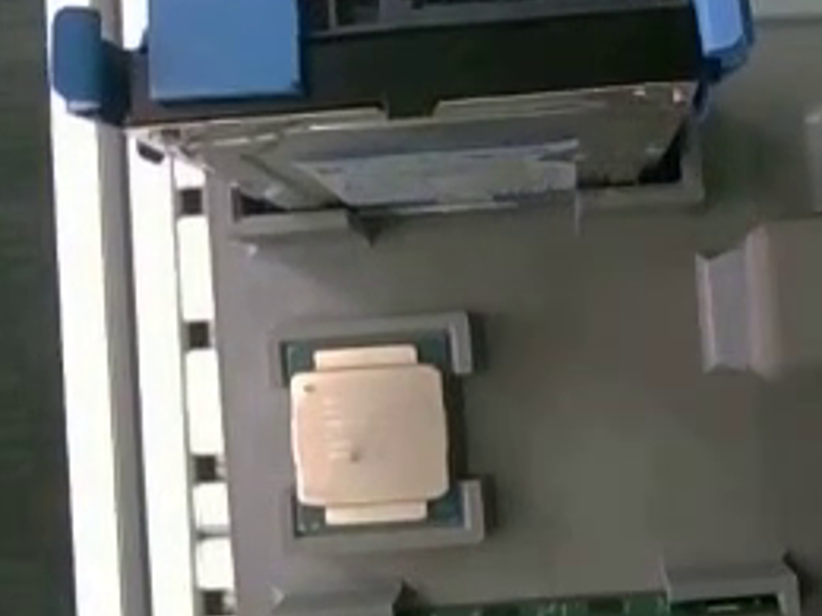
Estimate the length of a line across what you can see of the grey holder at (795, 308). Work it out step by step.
Actual size ≈ 2.8 cm
Edges: (804, 218), (809, 372)
Size in pixels = √((809 − 804)² + (372 − 218)²) = 154 px
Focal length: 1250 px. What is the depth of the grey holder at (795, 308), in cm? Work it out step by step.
Distance = focal length × actual size / size in pixels = 1250 × 2.8 / 154 = 22.7 cm
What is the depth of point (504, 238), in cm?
36.2
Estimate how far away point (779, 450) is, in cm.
35.9
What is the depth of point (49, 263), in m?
1.220
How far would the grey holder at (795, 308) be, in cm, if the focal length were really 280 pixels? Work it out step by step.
Distance = focal length × actual size / size in pixels = 280 × 2.8 / 154 = 5.1 cm
